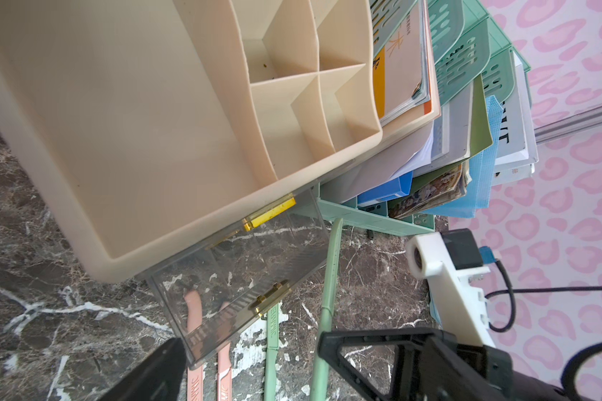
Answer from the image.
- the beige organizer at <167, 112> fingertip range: 133 mm
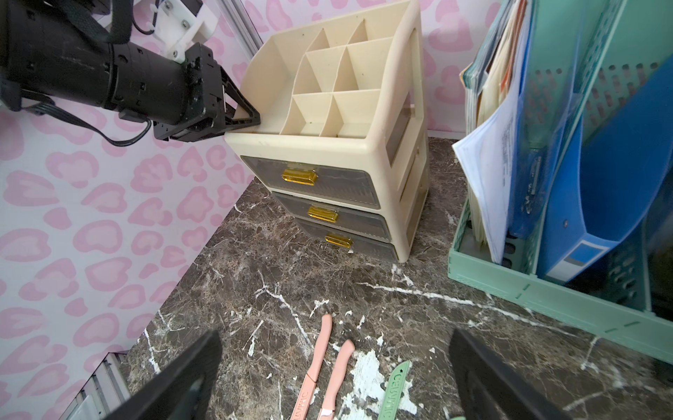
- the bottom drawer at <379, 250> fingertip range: 290 mm
